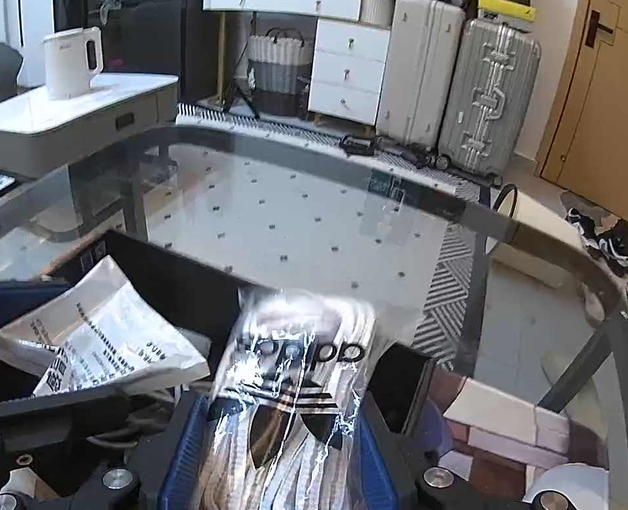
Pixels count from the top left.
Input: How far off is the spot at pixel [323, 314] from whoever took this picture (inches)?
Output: 5.0
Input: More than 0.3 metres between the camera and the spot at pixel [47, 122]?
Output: Yes.
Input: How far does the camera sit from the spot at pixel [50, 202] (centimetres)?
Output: 36.7
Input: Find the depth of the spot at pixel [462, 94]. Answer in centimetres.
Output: 157.4
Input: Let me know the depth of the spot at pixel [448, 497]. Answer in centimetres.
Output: 6.7
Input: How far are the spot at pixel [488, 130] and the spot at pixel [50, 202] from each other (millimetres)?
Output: 1683
